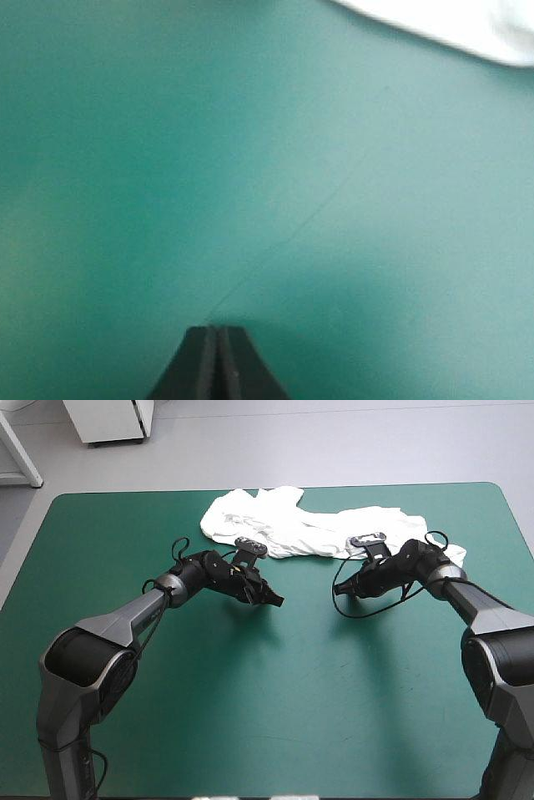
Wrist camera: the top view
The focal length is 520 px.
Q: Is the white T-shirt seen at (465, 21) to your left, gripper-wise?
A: no
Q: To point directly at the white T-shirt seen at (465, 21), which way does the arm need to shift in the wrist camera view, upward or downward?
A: up
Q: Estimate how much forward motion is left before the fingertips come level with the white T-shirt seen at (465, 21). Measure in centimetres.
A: 1.8 centimeters
